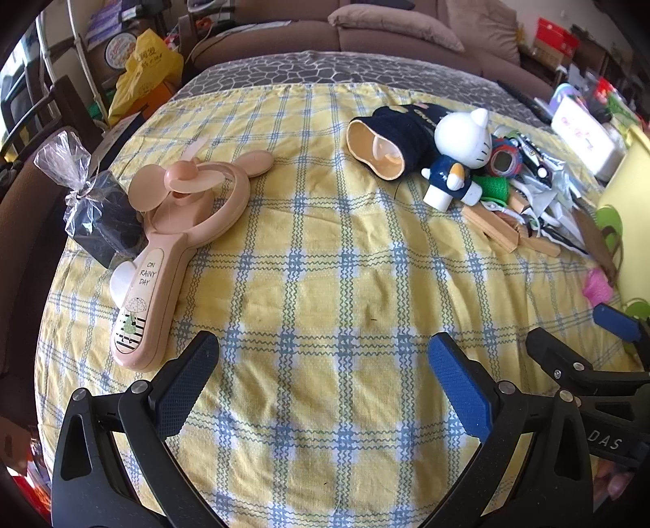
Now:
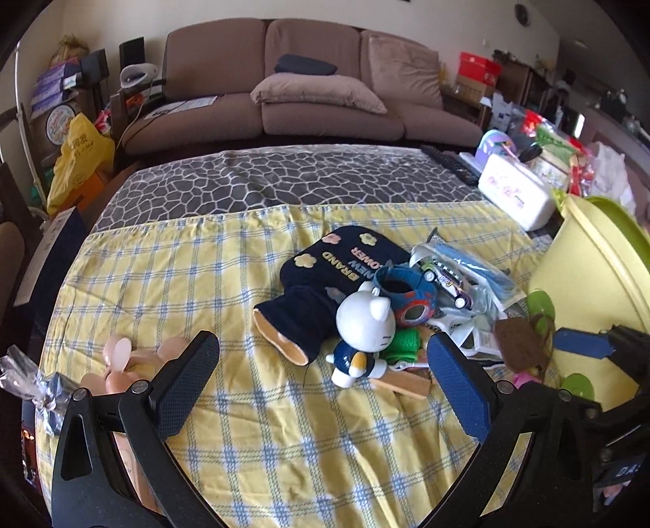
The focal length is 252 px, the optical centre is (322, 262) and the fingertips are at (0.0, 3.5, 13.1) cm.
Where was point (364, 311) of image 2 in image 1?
[466, 118]
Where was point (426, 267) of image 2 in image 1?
[511, 135]
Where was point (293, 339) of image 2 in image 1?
[392, 139]
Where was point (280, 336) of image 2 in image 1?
[378, 140]
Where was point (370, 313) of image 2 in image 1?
[471, 119]
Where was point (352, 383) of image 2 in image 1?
[446, 206]
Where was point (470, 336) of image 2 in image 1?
[551, 207]
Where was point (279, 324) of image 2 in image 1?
[379, 128]
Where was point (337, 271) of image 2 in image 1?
[428, 122]
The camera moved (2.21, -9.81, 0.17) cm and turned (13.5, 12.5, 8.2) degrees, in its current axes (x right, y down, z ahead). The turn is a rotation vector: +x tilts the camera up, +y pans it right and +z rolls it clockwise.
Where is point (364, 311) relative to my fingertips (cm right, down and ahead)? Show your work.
In image 1: (466, 118)
Lens distortion: too large to triangulate
Estimated depth ~ 15.1 cm
Right of the camera = (x - centre x) * depth / focal length = (364 - 322) * 15.1 / 252 = 2.5 cm
Down from the camera = (y - centre y) * depth / focal length = (311 - 262) * 15.1 / 252 = 2.9 cm
Offset = (right, down, depth) - fingertips = (2.5, 2.9, 15.1) - (0.0, 3.5, 13.1) = (2.5, -0.6, 2.0) cm
Between the fingers? no
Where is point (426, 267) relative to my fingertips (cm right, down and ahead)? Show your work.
In image 1: (511, 135)
Lens distortion: too large to triangulate
Estimated depth ~ 21.9 cm
Right of the camera ~ 9.6 cm
Down from the camera ~ 0.5 cm
Offset = (right, down, depth) - fingertips = (9.6, 0.5, 21.9) - (0.0, 3.5, 13.1) = (9.6, -3.0, 8.8) cm
Between the fingers? no
